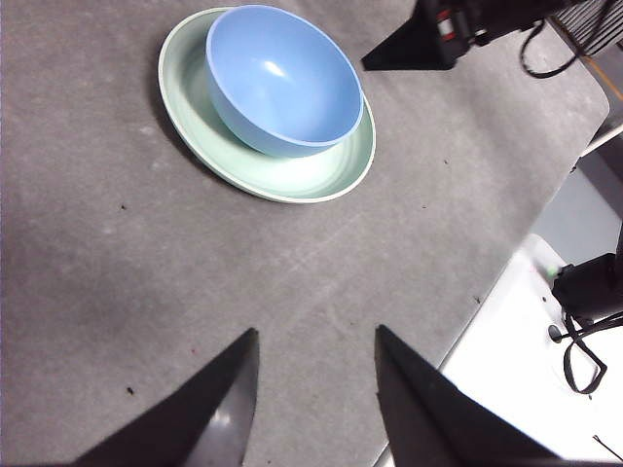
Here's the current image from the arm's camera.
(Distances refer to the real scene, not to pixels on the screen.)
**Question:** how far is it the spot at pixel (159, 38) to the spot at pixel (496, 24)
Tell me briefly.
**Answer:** Approximately 291 millimetres.

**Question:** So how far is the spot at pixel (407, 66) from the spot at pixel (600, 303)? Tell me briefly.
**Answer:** Somewhere around 312 millimetres.

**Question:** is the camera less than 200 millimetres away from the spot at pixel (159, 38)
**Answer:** Nope.

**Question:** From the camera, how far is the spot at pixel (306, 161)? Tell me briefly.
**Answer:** Roughly 407 millimetres from the viewpoint.

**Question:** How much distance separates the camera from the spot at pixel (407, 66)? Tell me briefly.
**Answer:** Roughly 430 millimetres from the viewpoint.

